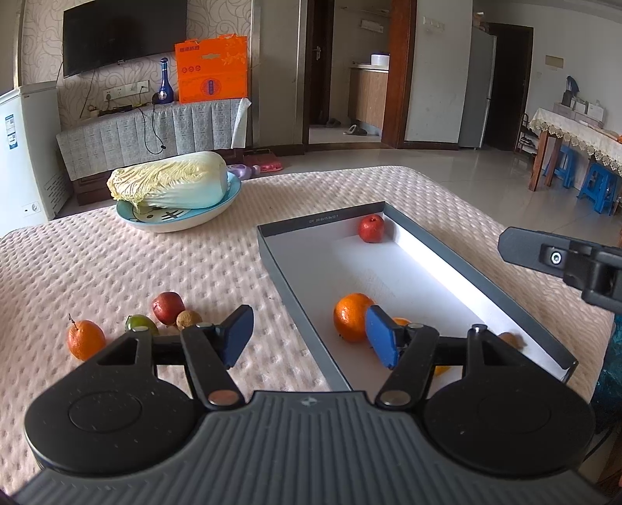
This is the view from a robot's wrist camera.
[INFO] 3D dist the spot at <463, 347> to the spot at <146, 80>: 216cm
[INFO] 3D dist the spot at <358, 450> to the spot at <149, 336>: 8cm
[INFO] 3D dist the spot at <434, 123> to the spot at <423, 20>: 107cm
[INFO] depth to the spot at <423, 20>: 188cm
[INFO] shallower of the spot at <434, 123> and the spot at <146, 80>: The spot at <146, 80>
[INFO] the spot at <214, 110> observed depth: 145cm
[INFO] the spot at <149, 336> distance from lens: 8cm
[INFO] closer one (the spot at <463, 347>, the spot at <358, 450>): The spot at <358, 450>
